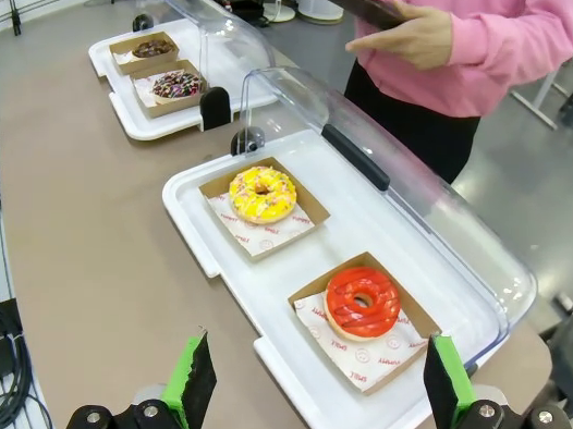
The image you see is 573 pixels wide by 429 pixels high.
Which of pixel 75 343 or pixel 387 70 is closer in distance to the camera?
pixel 75 343

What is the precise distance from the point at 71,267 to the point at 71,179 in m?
0.18

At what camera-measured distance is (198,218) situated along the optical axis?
1.781 ft

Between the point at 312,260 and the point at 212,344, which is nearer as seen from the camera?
the point at 212,344

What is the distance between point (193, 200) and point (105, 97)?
37.1cm

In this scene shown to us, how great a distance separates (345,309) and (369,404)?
11.4 centimetres

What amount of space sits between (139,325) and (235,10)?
10.445 feet

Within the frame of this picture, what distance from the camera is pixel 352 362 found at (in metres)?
0.42

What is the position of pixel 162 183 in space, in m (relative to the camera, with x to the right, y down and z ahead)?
(-0.192, -0.049, 0.592)

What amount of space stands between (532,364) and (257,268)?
40.6 cm

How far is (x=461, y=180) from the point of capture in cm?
210.8

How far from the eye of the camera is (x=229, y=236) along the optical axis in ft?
1.74

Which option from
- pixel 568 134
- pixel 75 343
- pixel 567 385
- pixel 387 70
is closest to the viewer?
pixel 75 343

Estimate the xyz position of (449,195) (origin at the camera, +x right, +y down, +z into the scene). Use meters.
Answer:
(0.163, -0.021, 0.371)

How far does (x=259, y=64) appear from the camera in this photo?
2.289 ft

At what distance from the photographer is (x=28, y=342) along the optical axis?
1.330 ft

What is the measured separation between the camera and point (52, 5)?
3206 mm

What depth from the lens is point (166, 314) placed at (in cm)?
45.4

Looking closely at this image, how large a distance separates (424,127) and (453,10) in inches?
11.80

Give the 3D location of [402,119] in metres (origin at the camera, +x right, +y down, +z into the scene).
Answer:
(0.261, -0.220, 0.853)

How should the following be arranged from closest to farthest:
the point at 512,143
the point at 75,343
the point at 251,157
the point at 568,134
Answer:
the point at 75,343
the point at 251,157
the point at 512,143
the point at 568,134

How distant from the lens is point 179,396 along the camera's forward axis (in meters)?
0.10
